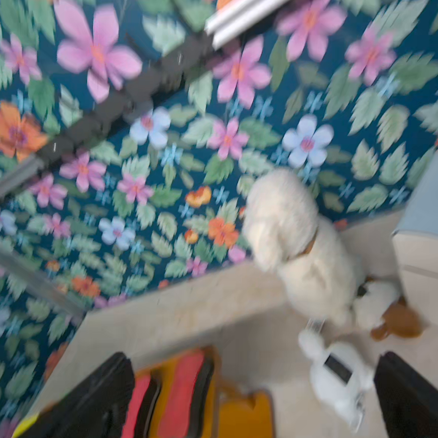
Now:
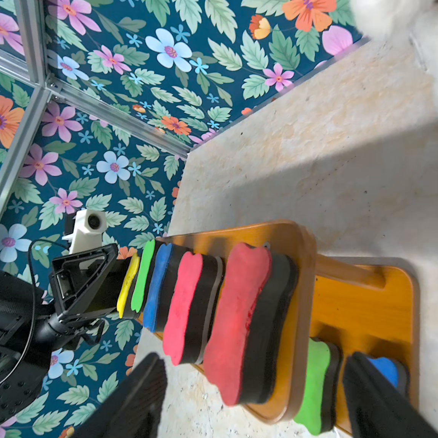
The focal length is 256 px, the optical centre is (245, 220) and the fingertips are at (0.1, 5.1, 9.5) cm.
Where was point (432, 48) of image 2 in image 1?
[282, 275]
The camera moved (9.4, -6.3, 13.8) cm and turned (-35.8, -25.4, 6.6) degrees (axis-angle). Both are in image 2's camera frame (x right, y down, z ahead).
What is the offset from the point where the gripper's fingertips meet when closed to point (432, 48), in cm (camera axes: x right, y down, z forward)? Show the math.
Match in image 1: (282, 275)
Lens distortion: small, but non-square pixels can throw off triangulation
Estimated depth: about 17.0 cm
Right of the camera: about 12.4 cm
Down from the camera: about -10.7 cm
Offset = (right, down, depth) - fingertips = (12.4, -10.7, 17.0) - (0.1, 5.1, 9.5) = (12.3, -15.8, 7.5) cm
Would the fingertips close on that exact spot? no
